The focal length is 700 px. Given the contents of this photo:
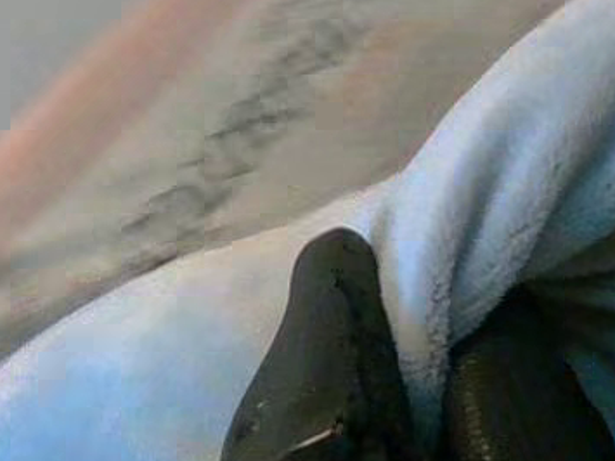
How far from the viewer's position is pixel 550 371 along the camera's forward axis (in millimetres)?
65

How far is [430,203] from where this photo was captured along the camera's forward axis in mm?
72

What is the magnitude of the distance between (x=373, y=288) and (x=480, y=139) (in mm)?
19

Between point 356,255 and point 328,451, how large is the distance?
0.072 ft

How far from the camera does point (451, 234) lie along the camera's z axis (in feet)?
0.231

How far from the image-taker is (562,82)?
7.1 cm

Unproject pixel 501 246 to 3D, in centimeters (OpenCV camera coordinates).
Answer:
(1.9, 0.2, 7.0)

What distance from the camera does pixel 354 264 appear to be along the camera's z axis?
0.074m

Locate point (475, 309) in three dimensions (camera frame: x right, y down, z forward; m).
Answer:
(0.017, 0.008, 0.069)

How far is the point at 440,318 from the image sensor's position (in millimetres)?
69

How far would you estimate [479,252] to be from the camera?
0.230 ft

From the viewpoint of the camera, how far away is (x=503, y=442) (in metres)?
0.061

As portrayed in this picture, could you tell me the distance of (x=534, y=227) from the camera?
0.070m

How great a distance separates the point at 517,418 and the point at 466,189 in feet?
0.074

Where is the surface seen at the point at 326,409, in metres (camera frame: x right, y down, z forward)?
(0.002, 0.016, 0.062)
